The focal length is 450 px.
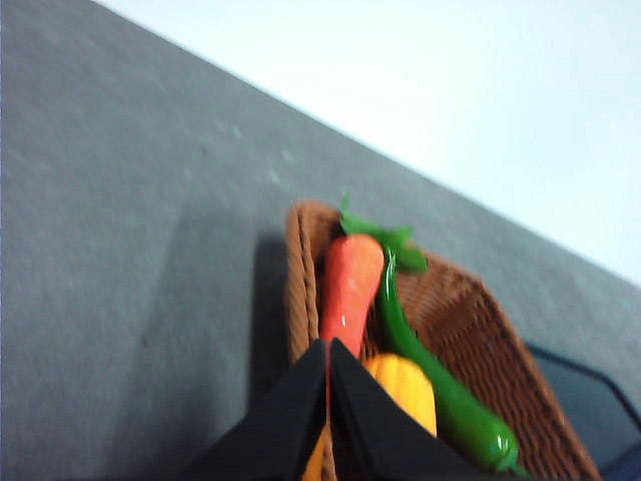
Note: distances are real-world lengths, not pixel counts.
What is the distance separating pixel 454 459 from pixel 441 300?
0.33 metres

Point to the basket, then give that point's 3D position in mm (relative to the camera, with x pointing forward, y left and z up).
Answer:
(471,332), at (374, -113, -76)

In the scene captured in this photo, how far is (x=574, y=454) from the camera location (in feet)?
0.90

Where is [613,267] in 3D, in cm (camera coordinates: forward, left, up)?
(101.4, -62.0, -6.0)

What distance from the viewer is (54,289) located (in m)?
0.25

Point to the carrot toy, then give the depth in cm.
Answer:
[351,286], 29.4 cm

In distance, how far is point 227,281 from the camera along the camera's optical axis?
325mm

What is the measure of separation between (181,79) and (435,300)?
0.41 metres

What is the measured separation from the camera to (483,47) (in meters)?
0.70

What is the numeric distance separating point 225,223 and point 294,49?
40.5 cm

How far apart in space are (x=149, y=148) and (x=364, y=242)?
21.9cm

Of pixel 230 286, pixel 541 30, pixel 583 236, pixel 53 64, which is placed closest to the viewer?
pixel 230 286

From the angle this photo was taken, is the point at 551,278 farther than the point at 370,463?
Yes

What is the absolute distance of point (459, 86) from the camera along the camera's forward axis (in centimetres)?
73.7

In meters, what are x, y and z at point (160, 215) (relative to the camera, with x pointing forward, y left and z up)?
(0.341, 0.129, 0.018)

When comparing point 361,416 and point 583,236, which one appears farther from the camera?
point 583,236

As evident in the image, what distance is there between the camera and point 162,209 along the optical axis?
13.70 inches

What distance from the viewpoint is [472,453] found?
27.5 cm

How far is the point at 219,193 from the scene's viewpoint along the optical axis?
1.342 ft

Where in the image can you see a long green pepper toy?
(441, 396)
